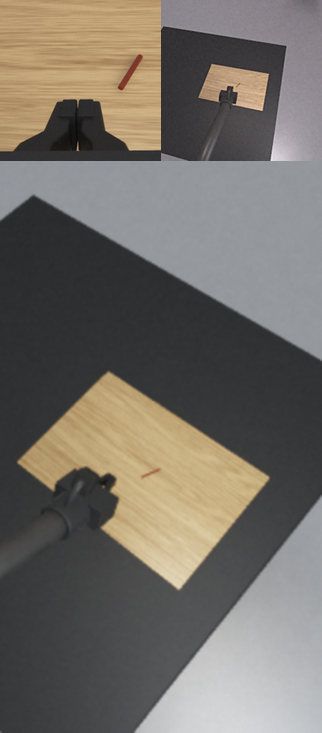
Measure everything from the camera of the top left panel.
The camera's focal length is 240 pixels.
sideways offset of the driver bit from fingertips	right: 1.6 in
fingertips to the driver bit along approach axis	3.3 in
